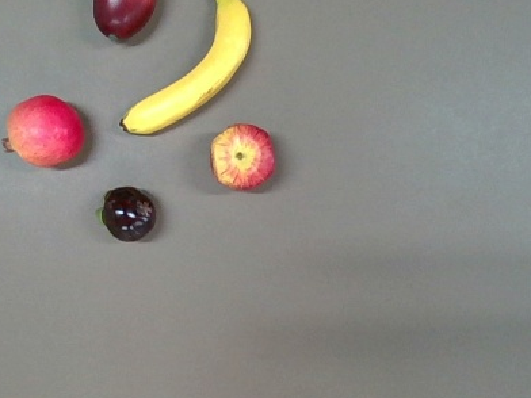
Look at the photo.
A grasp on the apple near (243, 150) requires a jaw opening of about 6.5 centimetres.
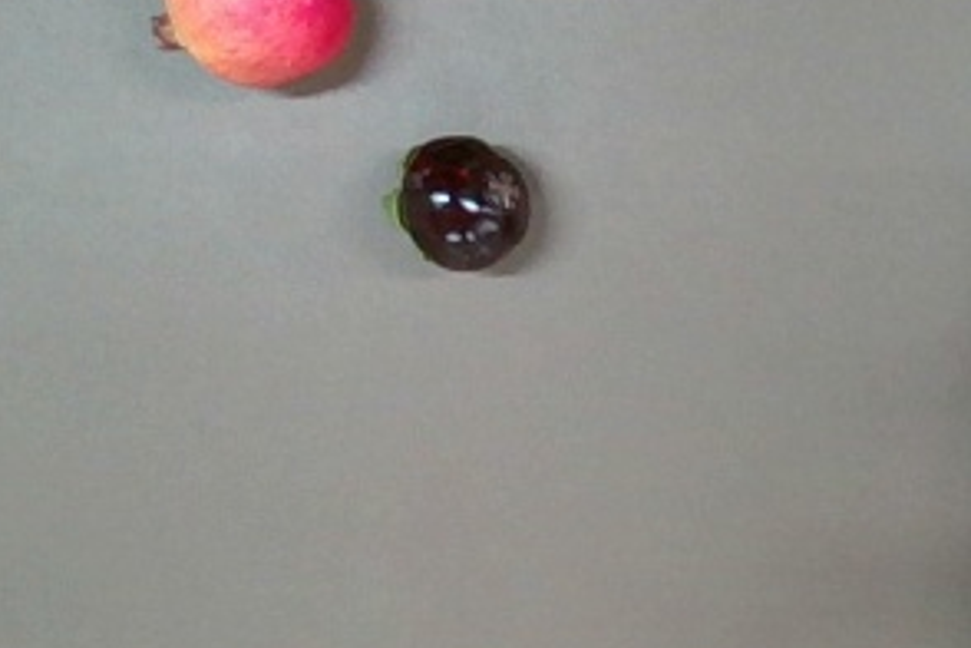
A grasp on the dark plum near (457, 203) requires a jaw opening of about 5.8 centimetres.
